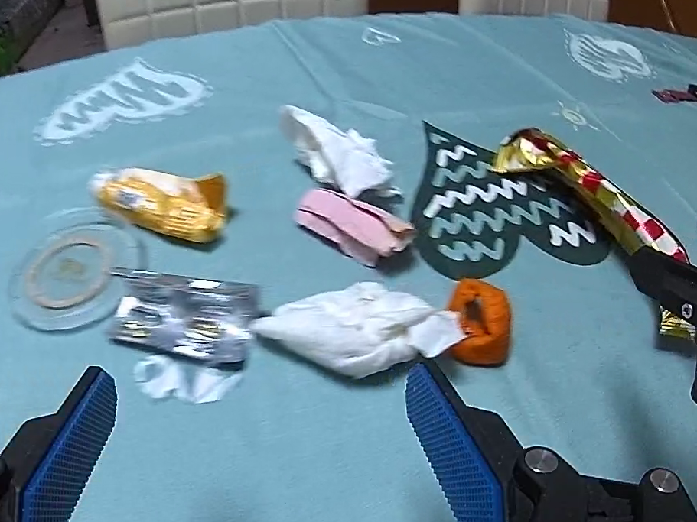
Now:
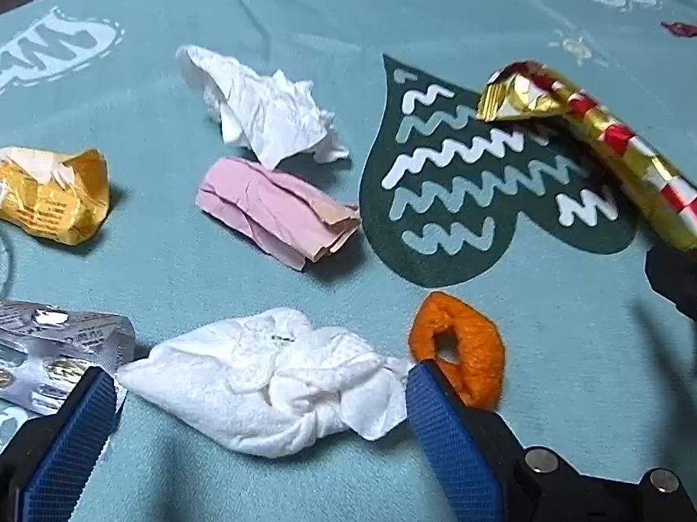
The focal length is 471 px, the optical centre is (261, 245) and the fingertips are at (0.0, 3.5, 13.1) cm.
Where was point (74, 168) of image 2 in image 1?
[199, 188]
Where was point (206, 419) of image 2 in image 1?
[321, 344]
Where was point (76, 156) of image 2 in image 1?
[202, 179]
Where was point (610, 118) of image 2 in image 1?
[588, 167]
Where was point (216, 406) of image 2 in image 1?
[330, 335]
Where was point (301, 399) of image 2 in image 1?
[385, 329]
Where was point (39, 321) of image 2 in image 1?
[191, 286]
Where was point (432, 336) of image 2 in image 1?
[464, 303]
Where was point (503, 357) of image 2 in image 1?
[510, 324]
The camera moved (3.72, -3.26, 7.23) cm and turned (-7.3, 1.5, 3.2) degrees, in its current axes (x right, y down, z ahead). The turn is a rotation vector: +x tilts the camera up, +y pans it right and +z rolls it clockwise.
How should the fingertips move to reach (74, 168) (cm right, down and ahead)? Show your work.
Match in image 1: (199, 188)
Lens distortion: too large to triangulate
Depth by eye ≈ 19.2 cm
Right of the camera ≈ -8.1 cm
Down from the camera ≈ -3.3 cm
From the fingertips = (right, down, depth) - fingertips = (-8.1, -3.3, 19.2) - (0.0, 3.5, 13.1) = (-8.1, -6.8, 6.1) cm
Would closing now pinch that exact spot? no
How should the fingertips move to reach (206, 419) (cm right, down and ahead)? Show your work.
Match in image 1: (321, 344)
Lens distortion: small
With the camera's turn undone = (321, 344) rotated by (7.3, -1.5, -3.2) degrees = (311, 279)
Shift in y = 279 - 419 = -140 px
Pixels from centre = 279 - 245 = 34 px
Depth = (focal length × move down - pixels from centre × move ahead) / shift = (471 × (-3.26) - 34 × 7.23) / (-140) = (-1535.46 - 245.82) / (-140) = -1781.28 / (-140) = 12.7 cm
Right of the camera ≈ -1.6 cm
Down from the camera ≈ 5.0 cm
From the fingertips = (right, down, depth) - fingertips = (-1.6, 5.0, 12.7) - (0.0, 3.5, 13.1) = (-1.6, 1.5, -0.4) cm
Would closing now pinch that exact spot? maybe
